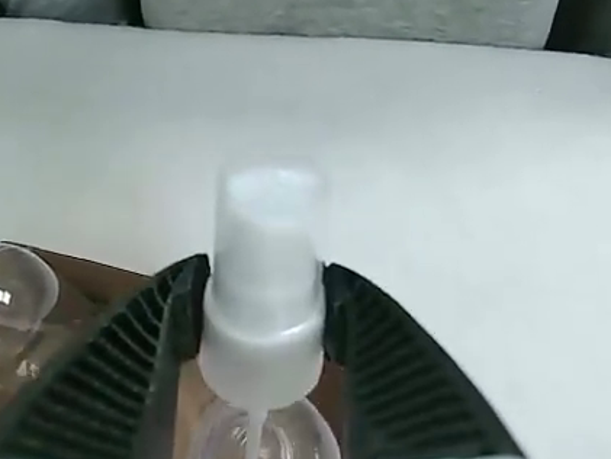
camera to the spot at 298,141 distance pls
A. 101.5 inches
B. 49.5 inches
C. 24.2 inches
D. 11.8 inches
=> D
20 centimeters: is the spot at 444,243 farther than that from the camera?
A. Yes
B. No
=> A
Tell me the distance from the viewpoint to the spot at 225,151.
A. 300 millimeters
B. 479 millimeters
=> A
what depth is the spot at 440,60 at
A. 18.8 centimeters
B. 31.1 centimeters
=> B
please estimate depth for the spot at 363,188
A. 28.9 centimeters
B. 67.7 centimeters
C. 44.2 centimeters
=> A
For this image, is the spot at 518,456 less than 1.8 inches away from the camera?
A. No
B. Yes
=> A
